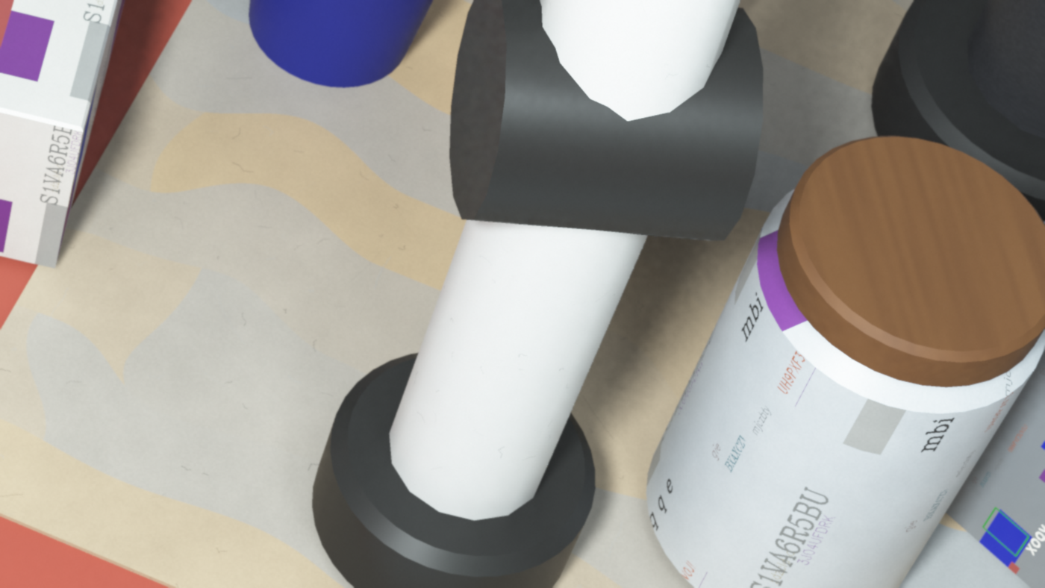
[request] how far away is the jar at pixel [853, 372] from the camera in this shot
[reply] 80.3 cm
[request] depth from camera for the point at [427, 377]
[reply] 82.1 cm
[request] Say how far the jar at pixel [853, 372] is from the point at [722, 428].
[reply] 5.7 cm
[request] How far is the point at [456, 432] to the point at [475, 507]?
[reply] 3.1 cm
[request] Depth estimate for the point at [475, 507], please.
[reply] 84.4 cm
